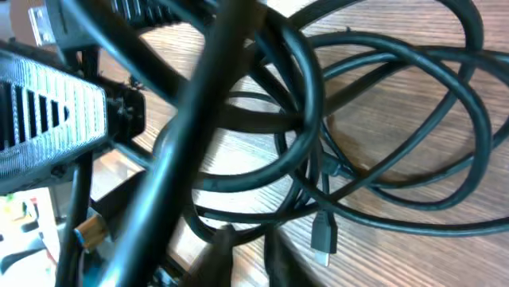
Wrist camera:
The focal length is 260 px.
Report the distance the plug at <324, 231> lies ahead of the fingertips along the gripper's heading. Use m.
Approx. 0.079 metres.

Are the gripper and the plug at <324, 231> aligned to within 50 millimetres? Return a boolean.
False

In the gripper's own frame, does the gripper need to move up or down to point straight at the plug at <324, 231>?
Down.

